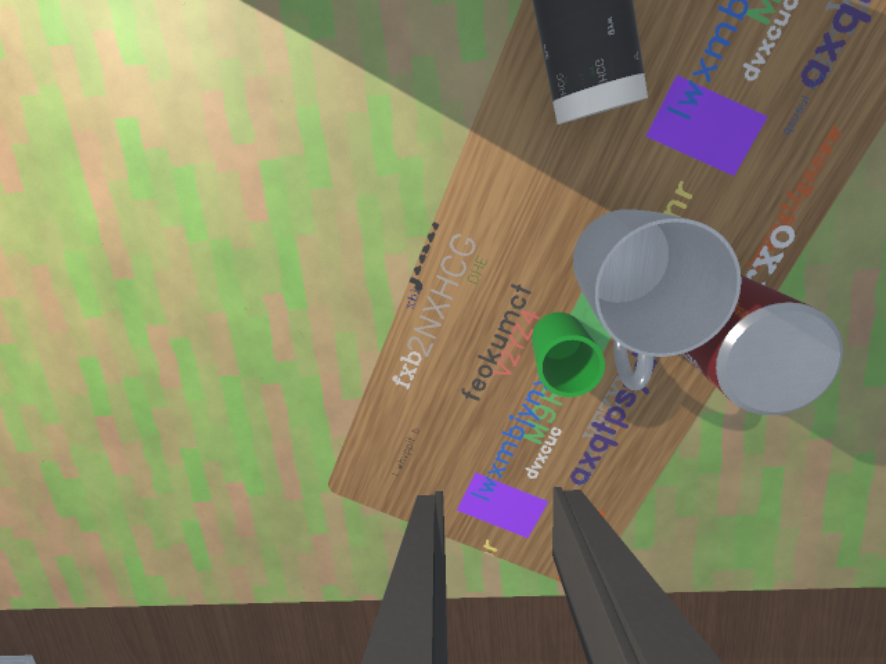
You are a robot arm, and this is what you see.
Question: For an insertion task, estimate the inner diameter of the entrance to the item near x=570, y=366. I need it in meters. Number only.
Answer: 0.04

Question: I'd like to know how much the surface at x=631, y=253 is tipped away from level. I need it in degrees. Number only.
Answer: 0

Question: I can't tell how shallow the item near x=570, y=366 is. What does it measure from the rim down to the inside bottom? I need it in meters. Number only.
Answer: 0.06

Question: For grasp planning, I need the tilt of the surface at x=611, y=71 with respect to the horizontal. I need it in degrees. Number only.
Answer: 7

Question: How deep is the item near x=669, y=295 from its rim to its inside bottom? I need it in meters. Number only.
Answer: 0.11

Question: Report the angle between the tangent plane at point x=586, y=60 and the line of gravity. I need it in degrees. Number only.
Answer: 71

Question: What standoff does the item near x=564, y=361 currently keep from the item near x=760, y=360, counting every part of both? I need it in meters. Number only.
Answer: 0.06

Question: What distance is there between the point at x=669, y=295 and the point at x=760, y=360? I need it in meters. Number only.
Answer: 0.09

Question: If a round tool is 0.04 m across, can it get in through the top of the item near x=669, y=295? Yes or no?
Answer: yes

